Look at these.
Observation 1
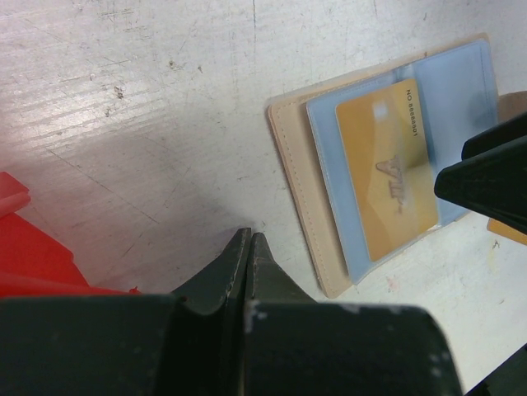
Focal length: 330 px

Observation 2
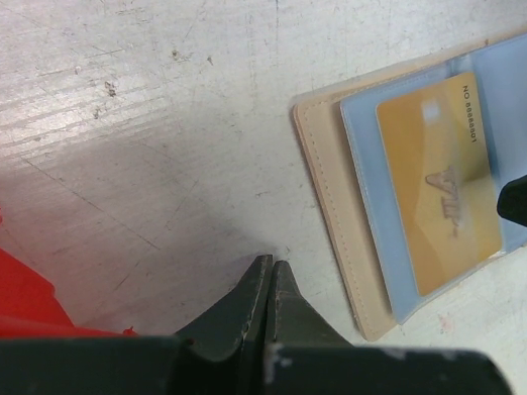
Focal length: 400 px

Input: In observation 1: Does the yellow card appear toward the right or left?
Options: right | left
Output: right
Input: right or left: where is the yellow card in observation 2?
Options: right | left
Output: right
